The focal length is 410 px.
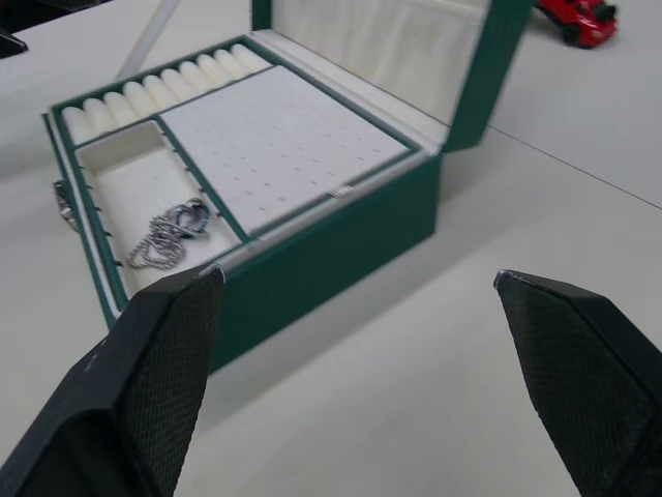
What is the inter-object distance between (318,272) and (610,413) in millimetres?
143

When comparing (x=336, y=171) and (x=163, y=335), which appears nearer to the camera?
(x=163, y=335)

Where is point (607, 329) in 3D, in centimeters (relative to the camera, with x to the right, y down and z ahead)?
(4.6, 1.4, 6.6)

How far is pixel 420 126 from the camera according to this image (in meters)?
0.21

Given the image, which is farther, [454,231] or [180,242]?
[454,231]

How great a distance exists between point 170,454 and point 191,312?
2.5 centimetres

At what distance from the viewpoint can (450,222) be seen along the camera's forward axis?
24.4 centimetres

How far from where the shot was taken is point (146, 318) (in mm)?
66

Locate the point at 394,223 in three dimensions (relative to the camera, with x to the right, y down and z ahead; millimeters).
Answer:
(32, -12, 206)

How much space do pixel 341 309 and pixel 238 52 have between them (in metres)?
0.22

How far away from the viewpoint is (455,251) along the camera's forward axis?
0.750 feet

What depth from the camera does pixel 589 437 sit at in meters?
0.07

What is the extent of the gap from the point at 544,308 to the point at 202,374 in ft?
0.23

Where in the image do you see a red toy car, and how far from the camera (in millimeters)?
(578, 21), 356 millimeters

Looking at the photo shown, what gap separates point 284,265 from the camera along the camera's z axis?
0.590 feet

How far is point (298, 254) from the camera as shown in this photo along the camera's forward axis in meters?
0.18

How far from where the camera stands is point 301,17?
0.30 meters

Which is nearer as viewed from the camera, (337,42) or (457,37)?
(457,37)
